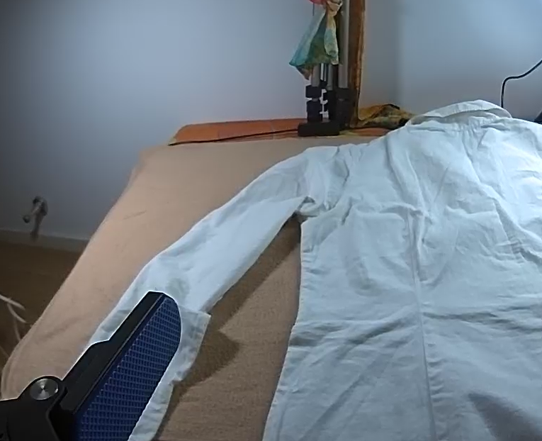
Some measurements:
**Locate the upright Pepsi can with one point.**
No upright Pepsi can in this image

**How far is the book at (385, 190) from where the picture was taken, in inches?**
Not in view

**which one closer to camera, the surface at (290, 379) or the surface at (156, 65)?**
The surface at (290, 379)

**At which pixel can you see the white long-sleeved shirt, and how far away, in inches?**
(464, 265), 16.2 inches

